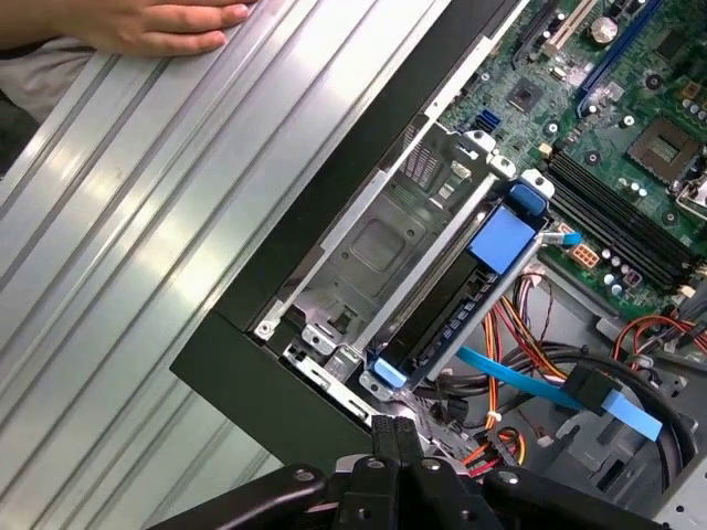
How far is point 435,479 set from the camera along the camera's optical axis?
9.9 cm

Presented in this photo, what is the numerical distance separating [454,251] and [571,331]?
0.653ft

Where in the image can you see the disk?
(441,315)

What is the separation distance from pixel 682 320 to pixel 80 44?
541 mm

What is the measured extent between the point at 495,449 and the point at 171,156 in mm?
345

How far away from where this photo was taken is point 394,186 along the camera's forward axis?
0.364 meters

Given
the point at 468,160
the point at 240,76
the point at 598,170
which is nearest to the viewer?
the point at 468,160

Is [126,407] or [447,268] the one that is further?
[126,407]

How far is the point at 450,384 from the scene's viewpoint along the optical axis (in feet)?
0.971

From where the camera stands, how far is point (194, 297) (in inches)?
15.12

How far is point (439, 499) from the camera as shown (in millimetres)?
91

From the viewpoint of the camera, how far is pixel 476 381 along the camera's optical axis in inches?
11.47

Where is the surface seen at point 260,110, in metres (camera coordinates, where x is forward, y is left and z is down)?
(0.379, 0.081, -0.140)

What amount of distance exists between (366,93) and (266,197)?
0.406 feet

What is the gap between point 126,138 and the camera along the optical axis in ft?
1.263

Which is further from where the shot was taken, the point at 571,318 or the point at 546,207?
the point at 571,318

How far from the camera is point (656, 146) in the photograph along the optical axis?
0.338 meters

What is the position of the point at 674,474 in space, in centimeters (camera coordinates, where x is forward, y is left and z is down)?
(22.8, -17.0, 10.7)

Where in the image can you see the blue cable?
(516, 377)
